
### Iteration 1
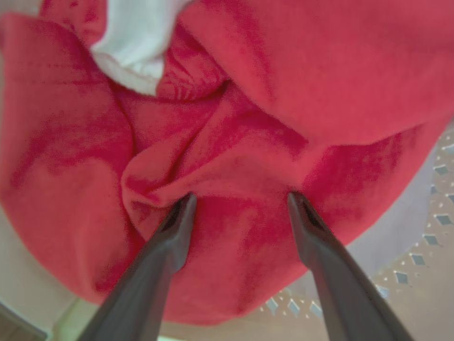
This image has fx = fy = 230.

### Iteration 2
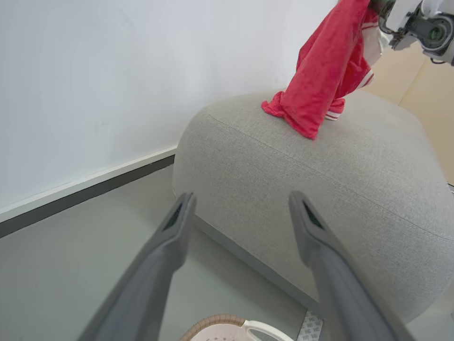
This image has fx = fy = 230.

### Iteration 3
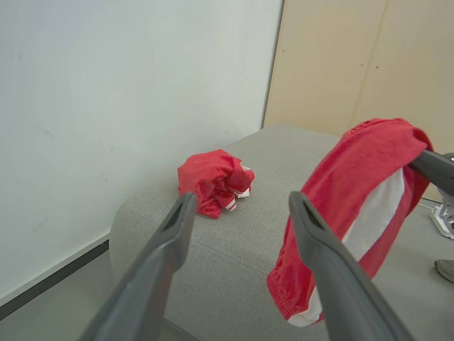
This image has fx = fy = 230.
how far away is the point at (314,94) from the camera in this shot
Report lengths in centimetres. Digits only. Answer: 130.6
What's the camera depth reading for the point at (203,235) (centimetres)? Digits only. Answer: 45.6
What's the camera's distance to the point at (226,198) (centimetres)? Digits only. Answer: 48.3
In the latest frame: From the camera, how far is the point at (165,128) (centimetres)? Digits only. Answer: 90.4
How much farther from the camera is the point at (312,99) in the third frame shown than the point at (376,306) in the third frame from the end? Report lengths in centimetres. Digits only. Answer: 126.8
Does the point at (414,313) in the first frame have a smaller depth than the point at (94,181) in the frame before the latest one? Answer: yes
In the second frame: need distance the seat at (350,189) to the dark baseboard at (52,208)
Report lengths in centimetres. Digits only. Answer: 63.7
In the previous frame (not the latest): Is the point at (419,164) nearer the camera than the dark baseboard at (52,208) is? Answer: yes
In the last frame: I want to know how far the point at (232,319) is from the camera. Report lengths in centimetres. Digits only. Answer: 40.1
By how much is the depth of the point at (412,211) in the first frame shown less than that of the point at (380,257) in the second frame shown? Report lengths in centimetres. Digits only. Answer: 20.7
